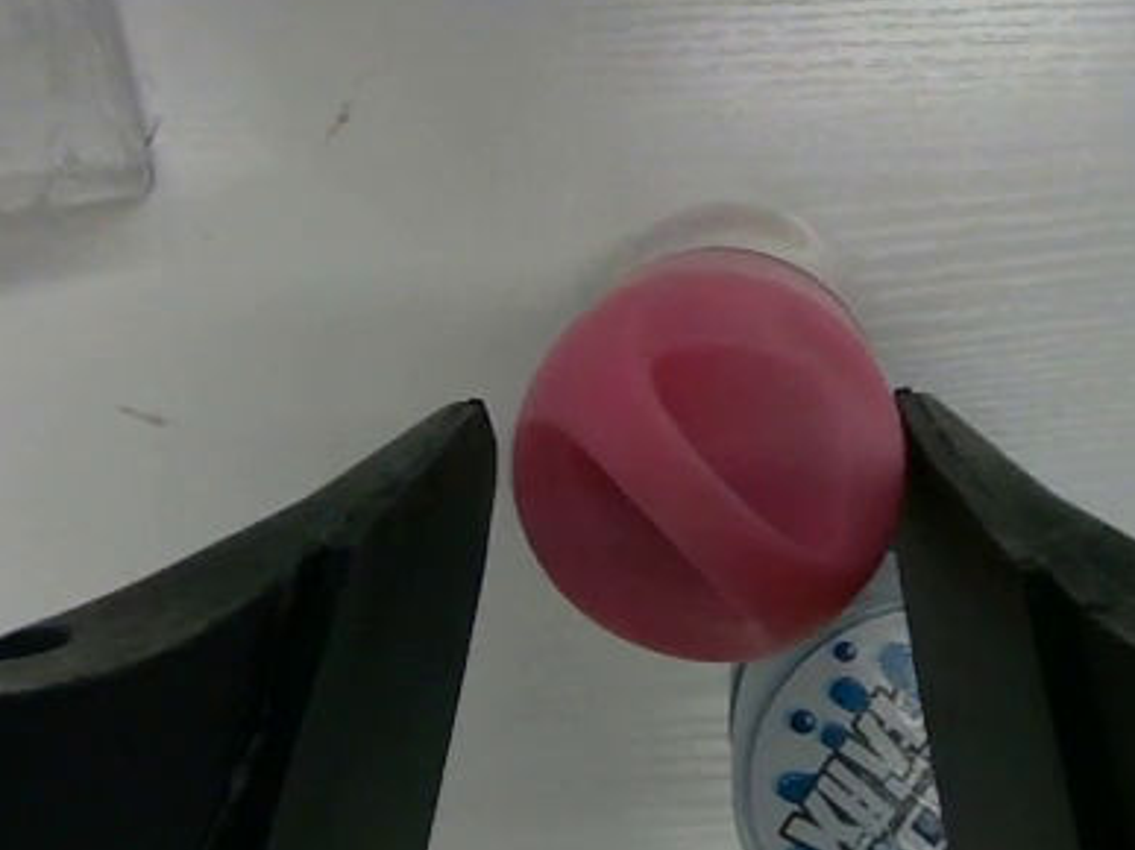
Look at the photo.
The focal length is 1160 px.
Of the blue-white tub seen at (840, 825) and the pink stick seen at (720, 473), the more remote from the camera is the blue-white tub.
